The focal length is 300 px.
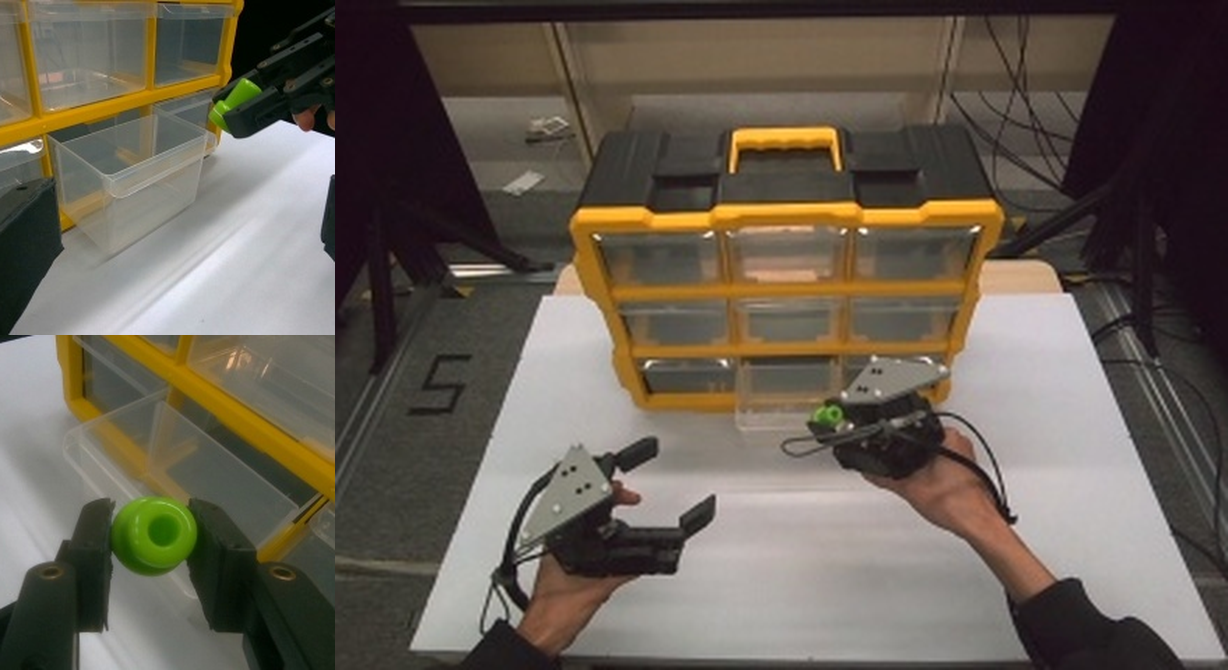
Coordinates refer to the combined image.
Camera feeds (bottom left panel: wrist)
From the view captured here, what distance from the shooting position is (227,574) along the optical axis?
71 mm

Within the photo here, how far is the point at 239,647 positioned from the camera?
0.222 metres

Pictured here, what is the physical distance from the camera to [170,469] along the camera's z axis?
0.246 meters

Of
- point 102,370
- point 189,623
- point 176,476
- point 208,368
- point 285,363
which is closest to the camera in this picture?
point 285,363

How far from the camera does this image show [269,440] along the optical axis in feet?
0.597

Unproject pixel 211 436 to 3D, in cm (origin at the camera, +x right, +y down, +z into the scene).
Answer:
(2.9, -4.6, 21.6)

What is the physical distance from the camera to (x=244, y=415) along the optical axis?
18.8cm

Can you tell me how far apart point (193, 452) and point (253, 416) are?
4.7cm

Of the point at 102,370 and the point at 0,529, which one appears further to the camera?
the point at 102,370

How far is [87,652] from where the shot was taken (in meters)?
0.196

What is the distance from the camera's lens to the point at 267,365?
170 millimetres

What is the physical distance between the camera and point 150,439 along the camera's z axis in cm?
23.6

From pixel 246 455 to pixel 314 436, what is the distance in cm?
4.3

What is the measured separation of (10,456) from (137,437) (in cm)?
14.2

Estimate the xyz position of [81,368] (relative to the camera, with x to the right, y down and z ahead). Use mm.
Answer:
(-86, -133, 293)

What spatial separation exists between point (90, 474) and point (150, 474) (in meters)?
0.103

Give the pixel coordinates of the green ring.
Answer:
[155,536]

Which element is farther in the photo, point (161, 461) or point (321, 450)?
point (161, 461)
